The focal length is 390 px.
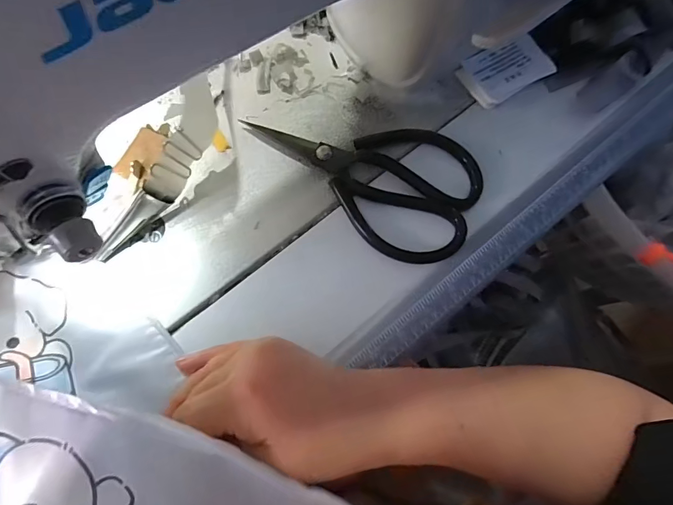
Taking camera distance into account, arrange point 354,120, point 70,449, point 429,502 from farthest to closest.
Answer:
1. point 429,502
2. point 354,120
3. point 70,449

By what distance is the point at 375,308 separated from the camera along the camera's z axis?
10.93 inches

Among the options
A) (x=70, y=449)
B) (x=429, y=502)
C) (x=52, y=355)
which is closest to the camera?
(x=70, y=449)

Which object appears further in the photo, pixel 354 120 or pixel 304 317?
pixel 354 120

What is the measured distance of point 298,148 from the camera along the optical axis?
30.7cm

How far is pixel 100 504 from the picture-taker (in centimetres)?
16.4

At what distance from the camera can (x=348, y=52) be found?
1.089 ft

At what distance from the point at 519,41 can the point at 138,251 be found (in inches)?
13.70

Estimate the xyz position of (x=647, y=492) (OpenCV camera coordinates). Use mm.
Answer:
(241, 187, 324)

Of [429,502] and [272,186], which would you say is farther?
[429,502]

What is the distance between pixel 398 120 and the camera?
0.325 metres

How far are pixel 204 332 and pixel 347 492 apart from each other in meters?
0.230

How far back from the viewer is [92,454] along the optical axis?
0.164 meters

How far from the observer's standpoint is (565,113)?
0.325 m

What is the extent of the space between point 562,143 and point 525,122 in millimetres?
32

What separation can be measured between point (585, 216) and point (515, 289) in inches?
6.15

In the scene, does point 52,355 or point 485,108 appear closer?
point 52,355

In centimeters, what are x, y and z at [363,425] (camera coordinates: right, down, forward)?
(1.4, 9.5, 21.6)

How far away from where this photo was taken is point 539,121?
32.7cm

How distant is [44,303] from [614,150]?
0.454m

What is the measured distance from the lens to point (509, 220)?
1.005 feet

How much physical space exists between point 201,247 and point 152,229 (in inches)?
1.56

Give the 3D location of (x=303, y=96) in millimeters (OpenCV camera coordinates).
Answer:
(-28, -129, 320)
